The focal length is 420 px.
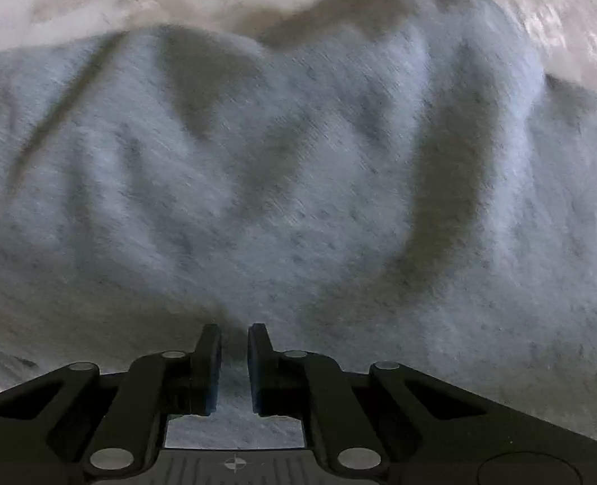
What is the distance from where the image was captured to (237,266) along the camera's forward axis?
0.167 metres

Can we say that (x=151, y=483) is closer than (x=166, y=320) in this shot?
Yes

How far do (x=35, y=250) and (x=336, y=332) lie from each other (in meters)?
0.136

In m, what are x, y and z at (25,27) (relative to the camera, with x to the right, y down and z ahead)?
(-0.175, -0.146, 0.210)

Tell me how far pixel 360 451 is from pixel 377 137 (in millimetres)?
137

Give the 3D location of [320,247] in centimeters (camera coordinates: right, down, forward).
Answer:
(0.9, 0.2, 16.9)

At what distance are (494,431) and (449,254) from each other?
0.353 feet

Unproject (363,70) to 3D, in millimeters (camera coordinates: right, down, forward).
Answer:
(30, -74, 171)

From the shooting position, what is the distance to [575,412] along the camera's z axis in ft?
0.539

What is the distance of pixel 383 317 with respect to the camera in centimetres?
16.5

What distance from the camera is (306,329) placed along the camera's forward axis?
165mm

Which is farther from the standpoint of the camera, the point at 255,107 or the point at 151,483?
the point at 255,107

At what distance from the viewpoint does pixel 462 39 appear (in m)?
0.177

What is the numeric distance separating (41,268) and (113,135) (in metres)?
0.068

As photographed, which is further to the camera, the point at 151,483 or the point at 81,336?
the point at 81,336

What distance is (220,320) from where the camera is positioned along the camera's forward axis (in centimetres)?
16.3

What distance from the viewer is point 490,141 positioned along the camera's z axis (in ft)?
0.568

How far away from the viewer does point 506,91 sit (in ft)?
0.581

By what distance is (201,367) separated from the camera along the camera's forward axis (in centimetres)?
9.8

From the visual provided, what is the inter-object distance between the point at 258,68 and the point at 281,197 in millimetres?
59
